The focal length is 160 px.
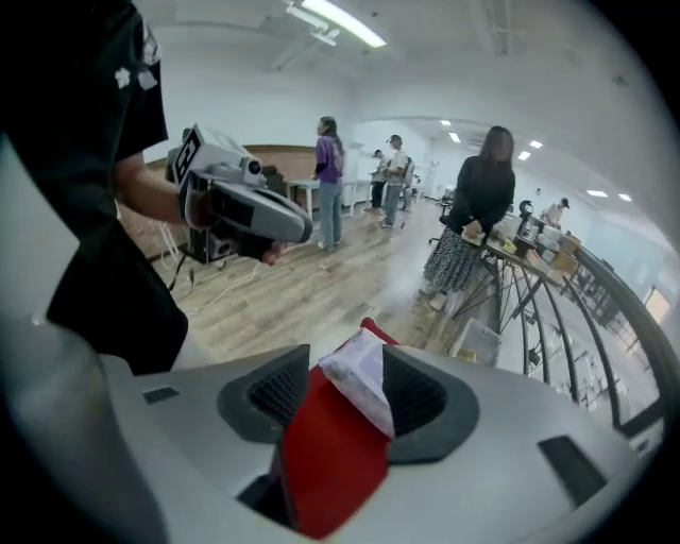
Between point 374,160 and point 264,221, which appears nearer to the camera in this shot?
point 264,221

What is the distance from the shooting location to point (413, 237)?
2.818m

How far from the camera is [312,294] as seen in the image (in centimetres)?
148.9

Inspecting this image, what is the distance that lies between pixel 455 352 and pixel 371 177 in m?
4.397

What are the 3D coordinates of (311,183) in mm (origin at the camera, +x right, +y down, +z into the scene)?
(-500, -1487, 2602)

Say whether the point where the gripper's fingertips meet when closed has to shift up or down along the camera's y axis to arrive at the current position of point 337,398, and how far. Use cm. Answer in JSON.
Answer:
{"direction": "down", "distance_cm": 17.0}

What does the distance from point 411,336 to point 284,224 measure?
134.1cm

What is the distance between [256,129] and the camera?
75.92 inches

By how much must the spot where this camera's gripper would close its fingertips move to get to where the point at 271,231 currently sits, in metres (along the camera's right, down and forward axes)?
(-0.054, -0.085, 0.027)

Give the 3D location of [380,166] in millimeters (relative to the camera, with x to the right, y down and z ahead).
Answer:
(999, -2480, 3462)

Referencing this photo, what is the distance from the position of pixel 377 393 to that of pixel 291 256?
2005 mm

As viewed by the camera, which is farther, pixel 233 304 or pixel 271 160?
pixel 271 160

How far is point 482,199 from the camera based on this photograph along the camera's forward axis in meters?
0.851

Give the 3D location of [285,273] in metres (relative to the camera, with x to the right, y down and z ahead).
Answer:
(-0.616, 0.071, 1.730)

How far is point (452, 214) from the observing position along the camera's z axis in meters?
1.107

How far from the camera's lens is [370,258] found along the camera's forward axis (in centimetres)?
208.8

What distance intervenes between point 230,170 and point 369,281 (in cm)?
165.1

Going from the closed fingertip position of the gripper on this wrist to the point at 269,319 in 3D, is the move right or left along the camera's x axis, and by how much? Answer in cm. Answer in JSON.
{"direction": "left", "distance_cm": 57.8}

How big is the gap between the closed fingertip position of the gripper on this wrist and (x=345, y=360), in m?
0.143

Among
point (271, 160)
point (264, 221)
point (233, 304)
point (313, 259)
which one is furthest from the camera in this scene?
point (271, 160)

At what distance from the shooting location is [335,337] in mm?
1137

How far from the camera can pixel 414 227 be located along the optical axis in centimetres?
329.4

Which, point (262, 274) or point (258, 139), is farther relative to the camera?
point (258, 139)

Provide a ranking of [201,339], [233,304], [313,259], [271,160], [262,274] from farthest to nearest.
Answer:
[271,160], [313,259], [262,274], [233,304], [201,339]

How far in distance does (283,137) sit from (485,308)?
3.945m

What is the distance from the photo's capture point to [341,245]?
234.3 cm

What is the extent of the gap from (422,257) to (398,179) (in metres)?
1.575
